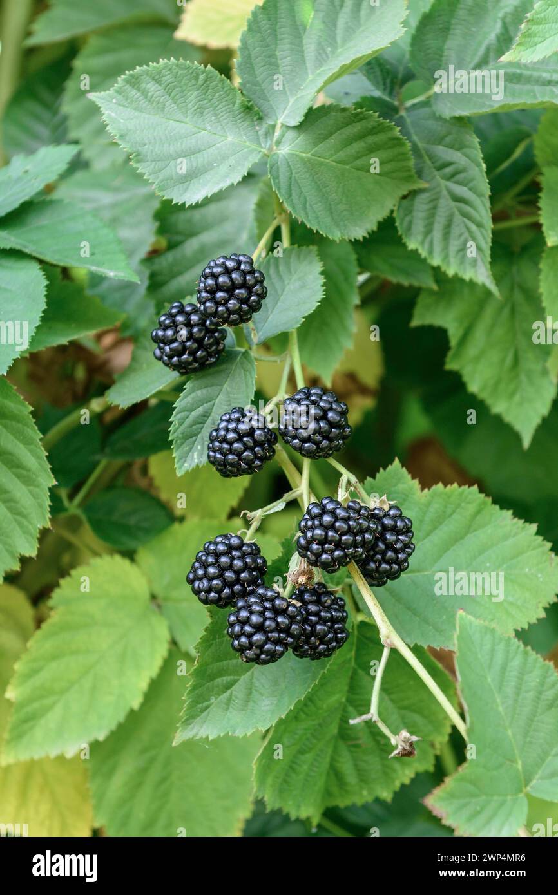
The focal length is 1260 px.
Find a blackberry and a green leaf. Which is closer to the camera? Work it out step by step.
Blackberry: at (336, 534), depth ≈ 32.2 cm
Green leaf: at (346, 746), depth ≈ 39.5 cm
Compare the depths: 32.2 < 39.5
Answer: blackberry
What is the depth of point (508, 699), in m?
0.336
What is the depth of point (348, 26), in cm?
38.0
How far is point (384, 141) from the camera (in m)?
0.386
